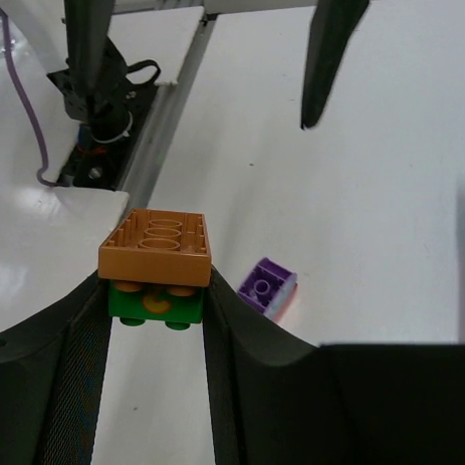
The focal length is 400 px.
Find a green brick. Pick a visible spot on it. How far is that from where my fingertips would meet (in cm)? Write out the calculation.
Where the fingertips would meet: pixel (158, 273), depth ≈ 14.9 cm
Green brick: pixel (138, 306), depth ≈ 12.3 cm
Ahead = object depth - fingertip depth = 12.3 - 14.9 = -2.6 cm
Right of the fingertips ≈ -0.5 cm
Down from the fingertips ≈ 0.7 cm
Distance = √(ahead² + right² + down²) = √((-2.6)² + (-0.5)² + 0.7²) = 2.7 cm
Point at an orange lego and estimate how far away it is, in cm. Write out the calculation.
Pixel: (167, 251)
Opposite edges: (99, 248), (209, 248)
Span in the image = 209 - 99 = 110 px
True span ≈ 3.3 cm
Distance = focal length · true span / span in the image = 400 · 3.3 / 110 = 12.0 cm
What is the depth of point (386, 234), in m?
0.399
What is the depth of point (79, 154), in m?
0.591
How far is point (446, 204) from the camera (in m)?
0.397
